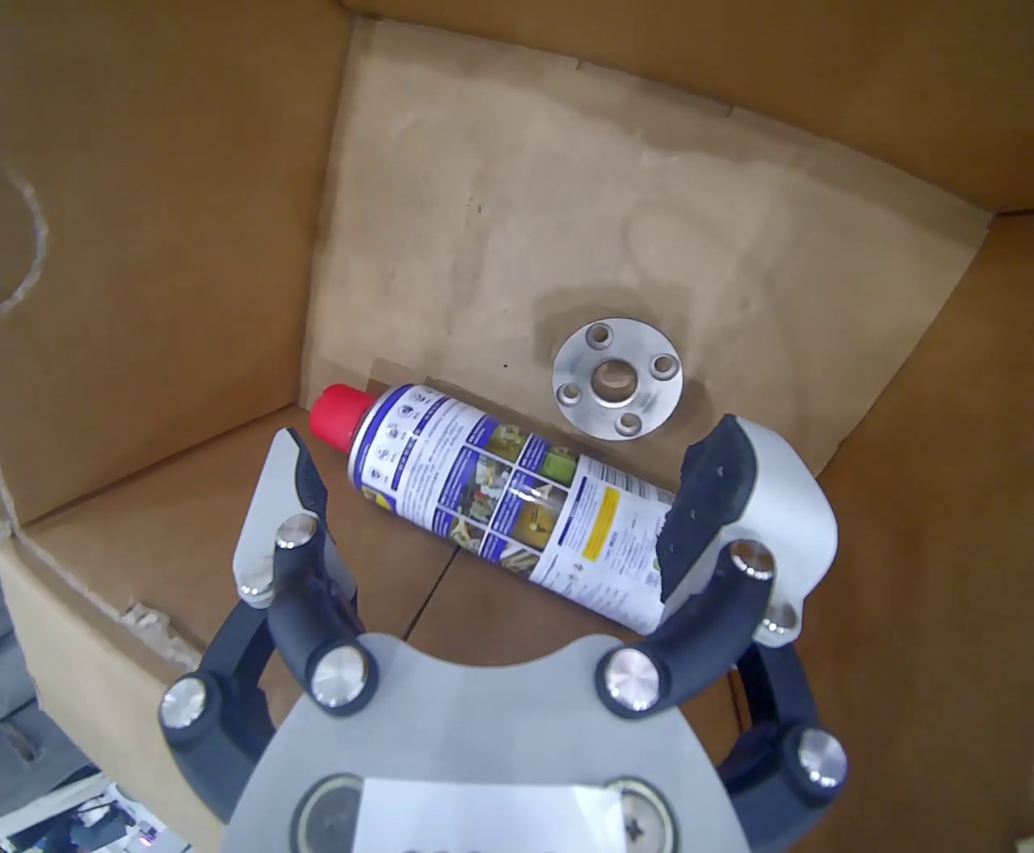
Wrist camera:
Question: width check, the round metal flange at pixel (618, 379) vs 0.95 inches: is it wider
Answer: yes

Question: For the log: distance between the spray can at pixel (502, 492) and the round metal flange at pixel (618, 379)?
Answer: 2.8 inches

